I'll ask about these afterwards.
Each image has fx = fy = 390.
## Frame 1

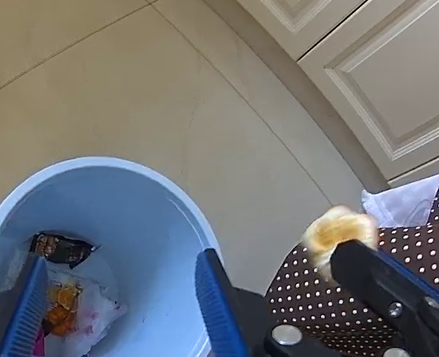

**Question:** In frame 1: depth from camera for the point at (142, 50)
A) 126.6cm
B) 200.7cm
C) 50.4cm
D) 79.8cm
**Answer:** D

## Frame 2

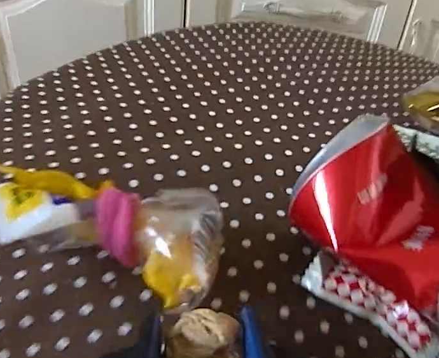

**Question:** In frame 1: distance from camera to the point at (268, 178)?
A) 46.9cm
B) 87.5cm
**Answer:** B

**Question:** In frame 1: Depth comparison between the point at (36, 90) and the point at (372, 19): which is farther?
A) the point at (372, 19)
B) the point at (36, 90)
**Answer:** A

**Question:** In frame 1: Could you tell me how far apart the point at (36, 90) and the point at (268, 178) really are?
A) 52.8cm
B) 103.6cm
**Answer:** A

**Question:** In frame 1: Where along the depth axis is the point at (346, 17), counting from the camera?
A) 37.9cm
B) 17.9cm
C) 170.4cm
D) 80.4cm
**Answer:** D

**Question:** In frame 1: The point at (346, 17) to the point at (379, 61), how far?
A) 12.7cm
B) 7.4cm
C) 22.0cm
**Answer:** A

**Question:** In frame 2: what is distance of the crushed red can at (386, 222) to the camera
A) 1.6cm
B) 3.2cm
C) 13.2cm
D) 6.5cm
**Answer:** C

